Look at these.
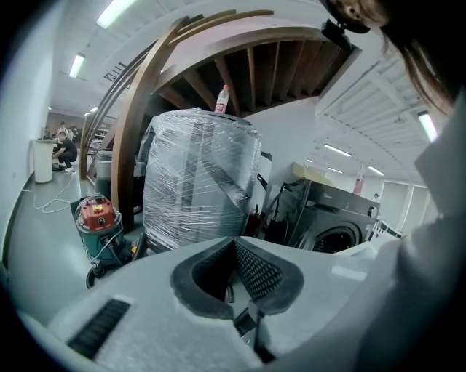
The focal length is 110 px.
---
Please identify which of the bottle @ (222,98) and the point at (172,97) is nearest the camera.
Looks like the bottle @ (222,98).

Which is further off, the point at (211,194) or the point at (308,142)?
The point at (308,142) lies farther out.

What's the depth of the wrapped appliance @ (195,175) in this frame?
501 mm from the camera.

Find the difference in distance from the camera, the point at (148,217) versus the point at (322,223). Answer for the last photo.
Around 125 mm, I think.

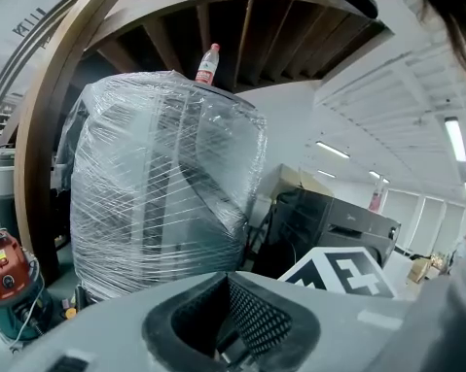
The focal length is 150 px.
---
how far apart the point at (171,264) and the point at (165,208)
Estimated: 180 mm.

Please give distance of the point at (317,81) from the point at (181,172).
Around 2508 mm.

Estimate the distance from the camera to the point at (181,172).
I'd estimate 373 mm.

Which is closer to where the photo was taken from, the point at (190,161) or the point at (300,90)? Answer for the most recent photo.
Going with the point at (190,161).

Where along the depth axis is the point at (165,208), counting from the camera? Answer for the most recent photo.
Roughly 367 mm.

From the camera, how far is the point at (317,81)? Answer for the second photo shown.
Looks like 1793 mm.

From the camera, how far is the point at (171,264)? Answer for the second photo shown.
Close to 385 mm.

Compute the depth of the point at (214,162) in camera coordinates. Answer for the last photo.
About 404 mm.

